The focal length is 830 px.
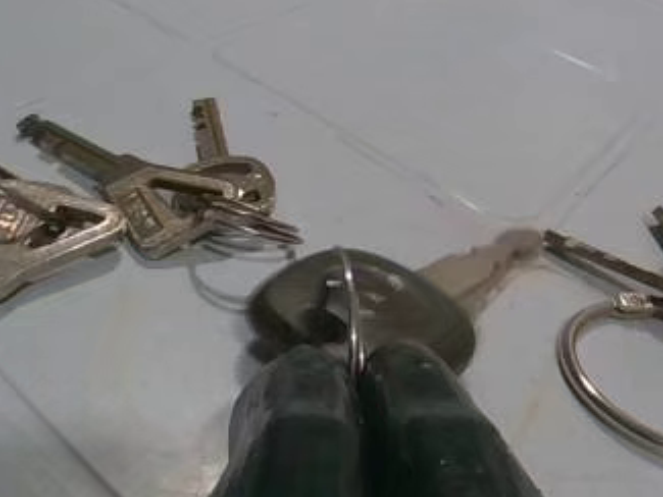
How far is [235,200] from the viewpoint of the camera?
15.8 centimetres

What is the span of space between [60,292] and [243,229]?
3.7 cm

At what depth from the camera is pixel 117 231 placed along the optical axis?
14.8cm

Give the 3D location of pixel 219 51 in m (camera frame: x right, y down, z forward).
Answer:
(-0.031, -0.052, 0.228)

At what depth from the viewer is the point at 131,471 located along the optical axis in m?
0.110

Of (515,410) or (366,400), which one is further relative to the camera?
(515,410)

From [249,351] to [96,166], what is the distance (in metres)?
0.055

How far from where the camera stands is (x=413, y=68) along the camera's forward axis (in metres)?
0.242

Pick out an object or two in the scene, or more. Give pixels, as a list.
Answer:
- black-headed key [364, 304]

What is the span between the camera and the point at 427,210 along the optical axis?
178mm

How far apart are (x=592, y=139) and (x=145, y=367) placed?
0.465 ft

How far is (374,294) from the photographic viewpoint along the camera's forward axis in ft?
0.428

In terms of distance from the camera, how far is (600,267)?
17.1cm

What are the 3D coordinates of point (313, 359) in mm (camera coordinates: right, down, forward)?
(-2, 12, 91)

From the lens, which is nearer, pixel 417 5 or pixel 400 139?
pixel 400 139

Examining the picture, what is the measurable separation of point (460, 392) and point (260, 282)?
0.226ft

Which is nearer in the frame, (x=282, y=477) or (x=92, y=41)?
(x=282, y=477)

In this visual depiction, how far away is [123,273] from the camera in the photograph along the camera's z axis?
5.69 inches
